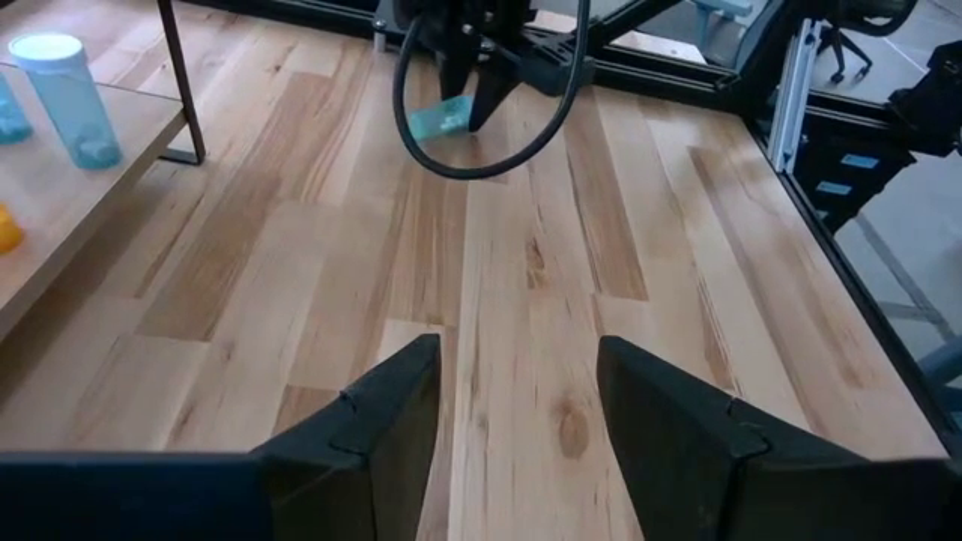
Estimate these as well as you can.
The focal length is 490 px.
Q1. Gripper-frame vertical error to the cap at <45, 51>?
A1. 75 millimetres up

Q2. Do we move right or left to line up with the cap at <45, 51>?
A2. left

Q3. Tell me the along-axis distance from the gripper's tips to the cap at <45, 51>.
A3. 140 millimetres

